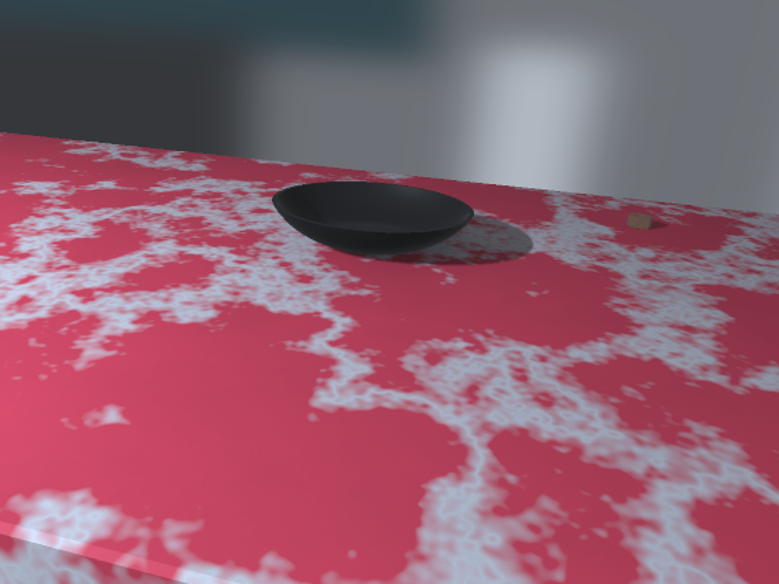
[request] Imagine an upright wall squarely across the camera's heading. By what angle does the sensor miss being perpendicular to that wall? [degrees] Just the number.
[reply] 68
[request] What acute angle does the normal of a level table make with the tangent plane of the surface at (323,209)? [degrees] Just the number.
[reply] 55
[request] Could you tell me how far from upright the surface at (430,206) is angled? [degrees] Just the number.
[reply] 44
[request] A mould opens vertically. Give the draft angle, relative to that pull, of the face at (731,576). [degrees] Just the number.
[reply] 90
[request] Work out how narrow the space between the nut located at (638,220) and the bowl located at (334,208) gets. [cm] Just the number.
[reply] 15.5
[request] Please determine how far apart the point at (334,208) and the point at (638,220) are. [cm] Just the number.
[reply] 23.5
